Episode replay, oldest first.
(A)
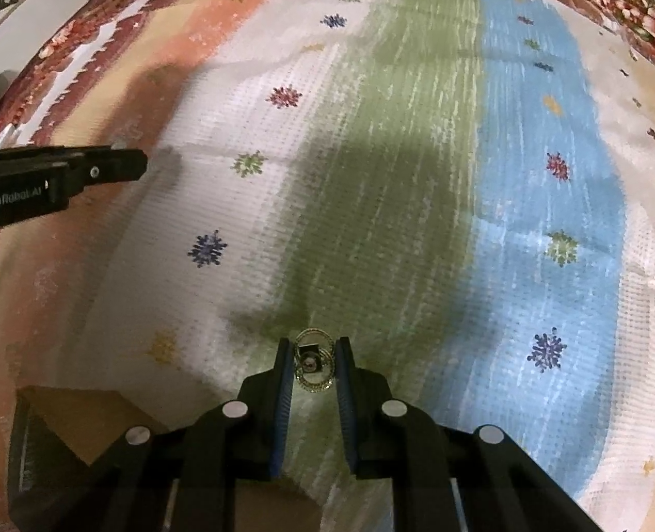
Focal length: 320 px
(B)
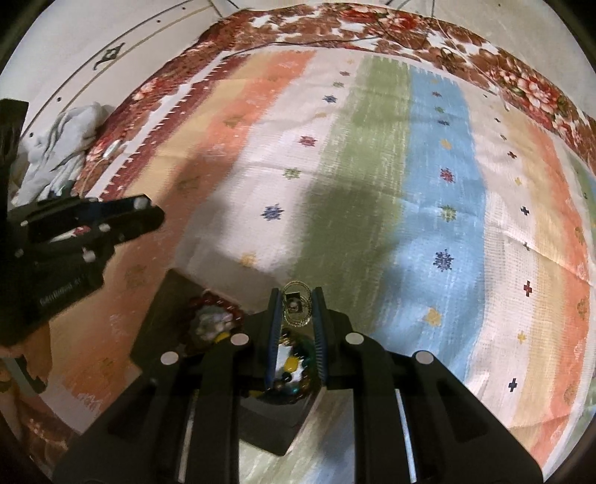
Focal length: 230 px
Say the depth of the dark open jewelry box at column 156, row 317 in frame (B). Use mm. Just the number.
155
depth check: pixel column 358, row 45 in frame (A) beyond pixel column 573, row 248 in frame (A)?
yes
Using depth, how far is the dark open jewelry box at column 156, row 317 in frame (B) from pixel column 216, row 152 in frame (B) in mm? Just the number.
242
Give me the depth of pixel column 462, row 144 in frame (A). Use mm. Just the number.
172
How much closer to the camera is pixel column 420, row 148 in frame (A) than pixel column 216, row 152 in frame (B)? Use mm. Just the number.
128
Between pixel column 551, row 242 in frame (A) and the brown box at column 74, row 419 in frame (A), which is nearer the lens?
brown box at column 74, row 419 in frame (A)
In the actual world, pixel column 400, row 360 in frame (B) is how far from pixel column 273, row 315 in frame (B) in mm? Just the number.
54
